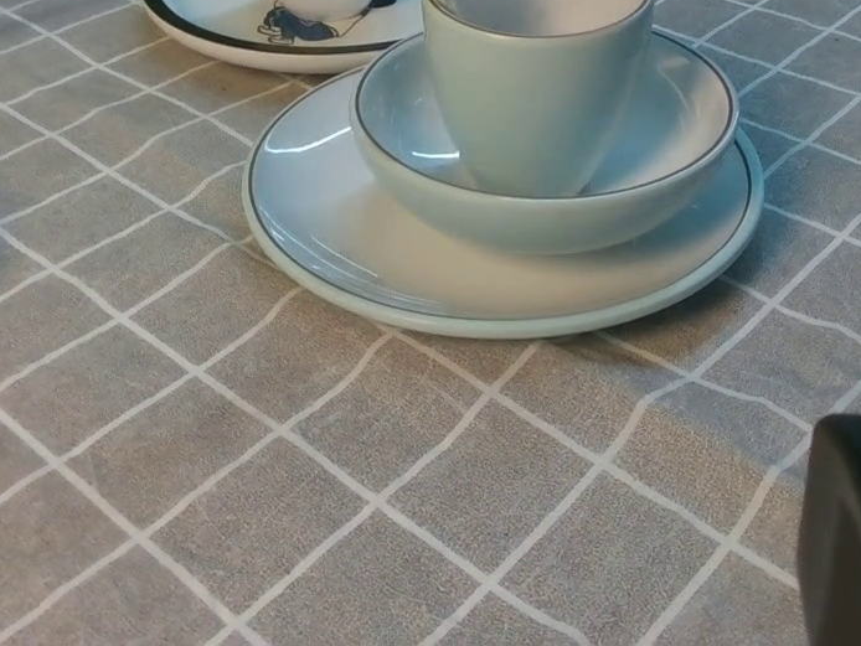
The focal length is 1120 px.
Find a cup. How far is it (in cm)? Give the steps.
Position in the image: (536, 58)
Edge pixels: (431, 65), (643, 65)
Size in the image = 643 - 431 = 212 px
Real size ≈ 6.7 cm
Depth = focal length × real size / size in the image = 1120 × 6.7 / 212 = 35.4 cm
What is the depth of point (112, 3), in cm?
55.9
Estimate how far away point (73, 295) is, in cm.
37.3
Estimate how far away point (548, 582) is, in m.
0.279
